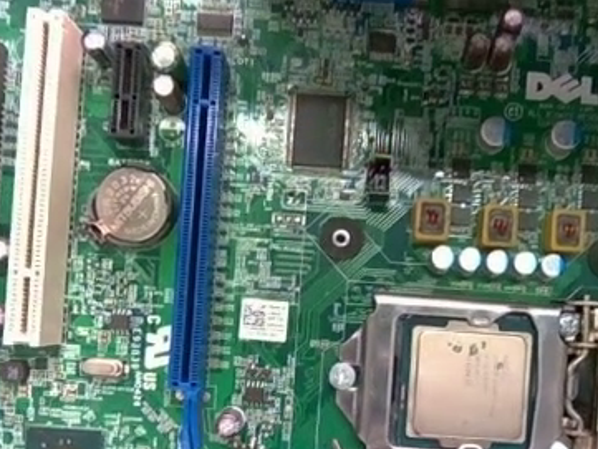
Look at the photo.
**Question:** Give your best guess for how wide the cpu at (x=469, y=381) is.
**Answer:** about 0.032 m

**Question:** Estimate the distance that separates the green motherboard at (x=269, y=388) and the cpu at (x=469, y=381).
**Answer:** about 0.055 m

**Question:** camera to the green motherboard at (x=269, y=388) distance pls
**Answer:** about 0.182 m

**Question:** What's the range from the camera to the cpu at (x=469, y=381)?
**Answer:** about 0.178 m

